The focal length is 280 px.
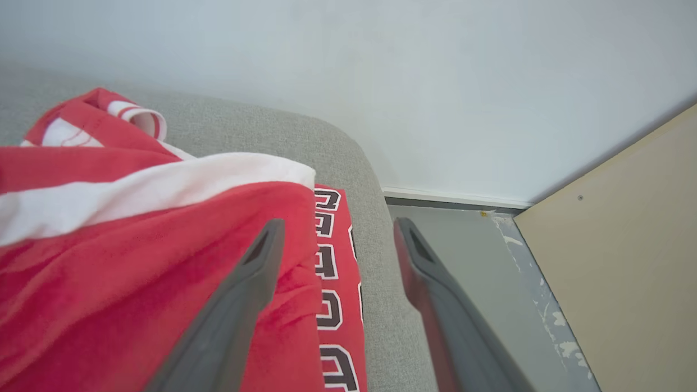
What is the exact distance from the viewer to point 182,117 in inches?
10.23

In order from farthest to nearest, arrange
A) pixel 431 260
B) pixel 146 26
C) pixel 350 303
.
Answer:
pixel 146 26 > pixel 350 303 > pixel 431 260

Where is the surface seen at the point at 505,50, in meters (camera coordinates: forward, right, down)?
(0.442, 0.245, -0.227)

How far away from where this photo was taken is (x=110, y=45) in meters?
0.333

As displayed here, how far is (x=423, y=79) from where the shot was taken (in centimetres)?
45.3

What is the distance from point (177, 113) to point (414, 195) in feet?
1.781

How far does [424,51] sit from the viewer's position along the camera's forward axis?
420 millimetres

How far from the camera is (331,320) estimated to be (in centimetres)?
17.2

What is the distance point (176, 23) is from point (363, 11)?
0.224 metres

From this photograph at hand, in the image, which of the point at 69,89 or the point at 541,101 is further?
the point at 541,101

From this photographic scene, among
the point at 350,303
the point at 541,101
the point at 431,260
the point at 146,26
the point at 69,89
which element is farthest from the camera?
the point at 541,101

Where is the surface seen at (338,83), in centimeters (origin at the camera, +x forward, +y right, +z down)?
(43.2, -1.5, -16.9)

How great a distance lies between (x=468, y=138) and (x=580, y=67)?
0.216 m

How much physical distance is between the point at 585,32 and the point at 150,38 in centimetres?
62.6

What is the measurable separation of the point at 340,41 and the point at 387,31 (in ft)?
0.211

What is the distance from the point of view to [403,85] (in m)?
0.454

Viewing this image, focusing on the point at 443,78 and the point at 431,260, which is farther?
the point at 443,78

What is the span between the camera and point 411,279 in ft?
0.282

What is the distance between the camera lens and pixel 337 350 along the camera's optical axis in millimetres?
163

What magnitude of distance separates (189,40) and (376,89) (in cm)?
26.0

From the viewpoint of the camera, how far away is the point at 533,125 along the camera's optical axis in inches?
22.65

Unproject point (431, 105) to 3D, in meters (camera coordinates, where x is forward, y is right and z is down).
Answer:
(0.494, 0.145, -0.156)

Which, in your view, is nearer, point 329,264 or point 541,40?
point 329,264
